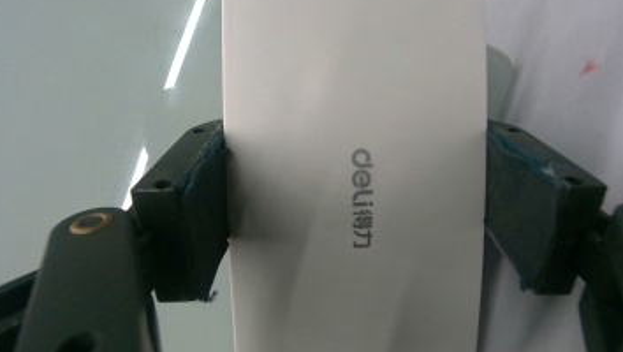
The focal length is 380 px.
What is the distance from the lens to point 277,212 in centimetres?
8.7

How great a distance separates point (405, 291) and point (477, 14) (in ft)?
0.21

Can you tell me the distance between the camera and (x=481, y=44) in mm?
81

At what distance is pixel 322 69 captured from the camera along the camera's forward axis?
83mm

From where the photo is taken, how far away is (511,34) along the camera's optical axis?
125mm

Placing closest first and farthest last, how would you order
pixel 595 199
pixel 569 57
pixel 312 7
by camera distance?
pixel 595 199
pixel 312 7
pixel 569 57

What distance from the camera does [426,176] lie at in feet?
0.28

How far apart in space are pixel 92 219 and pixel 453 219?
7.2 cm

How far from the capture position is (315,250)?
87 mm

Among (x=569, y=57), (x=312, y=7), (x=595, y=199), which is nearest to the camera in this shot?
(x=595, y=199)

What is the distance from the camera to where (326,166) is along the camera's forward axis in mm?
85

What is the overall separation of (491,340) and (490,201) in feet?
0.15

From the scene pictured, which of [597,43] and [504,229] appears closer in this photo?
[504,229]

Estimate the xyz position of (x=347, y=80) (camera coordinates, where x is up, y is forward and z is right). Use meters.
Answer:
(0.021, 0.083, 0.008)

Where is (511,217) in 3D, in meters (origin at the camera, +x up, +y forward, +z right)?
(-0.008, 0.074, 0.040)

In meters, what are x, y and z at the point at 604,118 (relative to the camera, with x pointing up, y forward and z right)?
(0.015, 0.093, 0.075)

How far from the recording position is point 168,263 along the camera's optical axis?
6.8cm

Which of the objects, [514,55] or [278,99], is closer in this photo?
[278,99]

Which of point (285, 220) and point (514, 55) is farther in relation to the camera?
point (514, 55)

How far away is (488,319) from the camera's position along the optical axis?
108 millimetres

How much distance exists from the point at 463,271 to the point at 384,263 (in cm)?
1.9

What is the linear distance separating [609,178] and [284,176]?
7.9 centimetres
